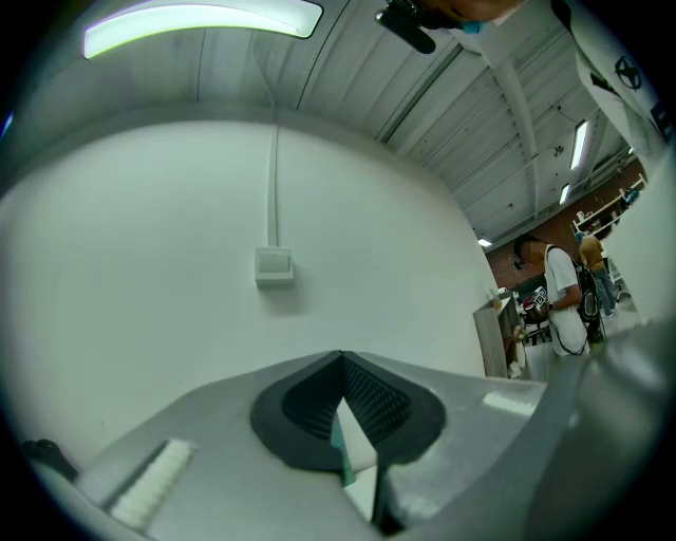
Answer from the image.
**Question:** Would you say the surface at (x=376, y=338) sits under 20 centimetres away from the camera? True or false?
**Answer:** False

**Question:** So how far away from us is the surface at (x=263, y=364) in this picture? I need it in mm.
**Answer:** 291 millimetres

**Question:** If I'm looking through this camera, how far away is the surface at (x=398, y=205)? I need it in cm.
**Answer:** 78.0 centimetres

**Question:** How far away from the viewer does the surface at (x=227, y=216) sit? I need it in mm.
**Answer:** 369 millimetres

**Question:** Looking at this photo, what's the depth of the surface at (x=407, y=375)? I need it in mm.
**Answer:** 65 millimetres

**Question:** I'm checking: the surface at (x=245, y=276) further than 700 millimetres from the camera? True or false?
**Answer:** False

